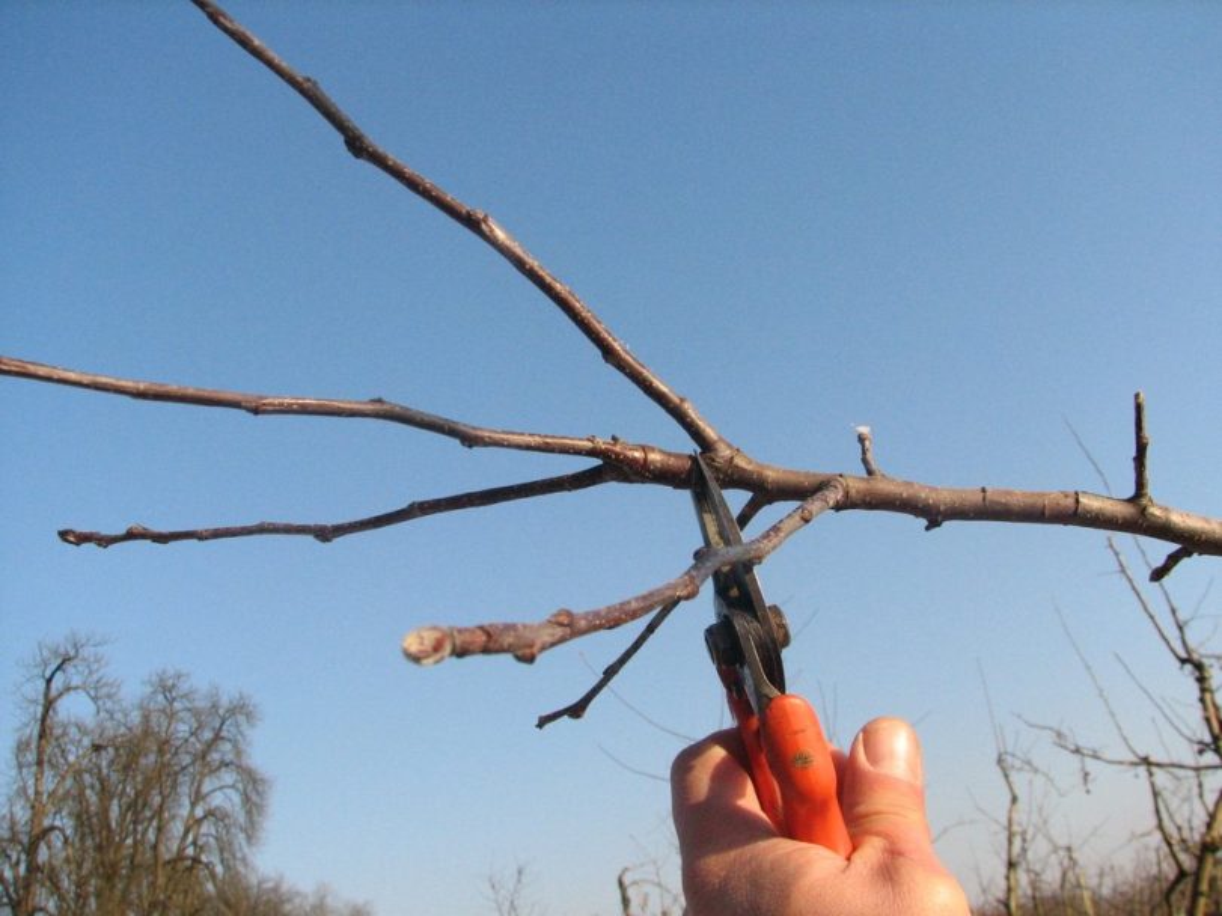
### How far is the pruning shears from where the picture was taken?
426 mm

### How far is the bare branch at (362, 523) from where the picture was taken?
469 mm

### How far is the orange handle at (803, 773) from where the picture was taken?
390 mm

### The bare branch at (362, 523), length end to end?
219 mm

